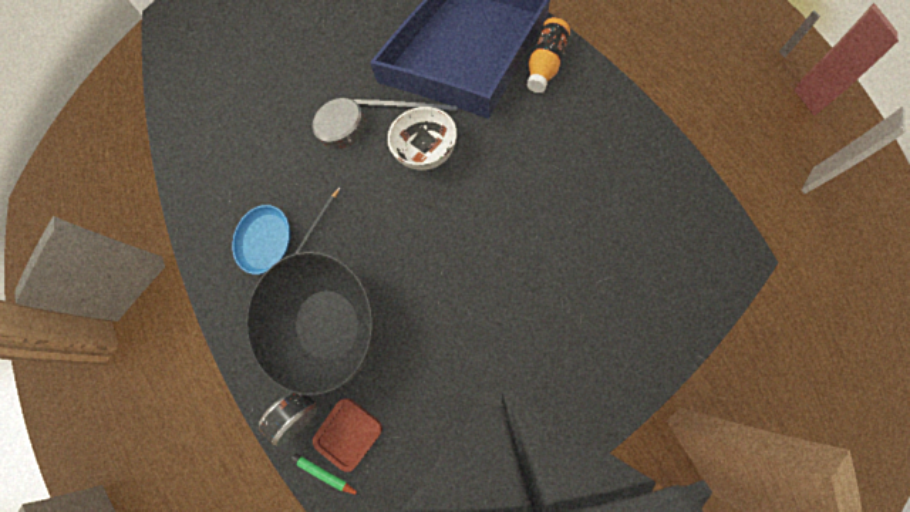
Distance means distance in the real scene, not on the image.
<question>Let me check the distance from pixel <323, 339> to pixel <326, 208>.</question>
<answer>8in</answer>
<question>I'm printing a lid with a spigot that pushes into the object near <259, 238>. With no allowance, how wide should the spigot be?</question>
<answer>4in</answer>
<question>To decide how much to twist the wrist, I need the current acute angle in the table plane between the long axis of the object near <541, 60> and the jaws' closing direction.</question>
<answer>68°</answer>
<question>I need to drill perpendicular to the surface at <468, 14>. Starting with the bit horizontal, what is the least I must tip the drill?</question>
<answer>90°</answer>
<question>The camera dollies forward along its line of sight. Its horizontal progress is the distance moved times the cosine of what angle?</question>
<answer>77°</answer>
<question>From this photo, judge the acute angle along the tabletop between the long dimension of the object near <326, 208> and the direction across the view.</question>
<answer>60°</answer>
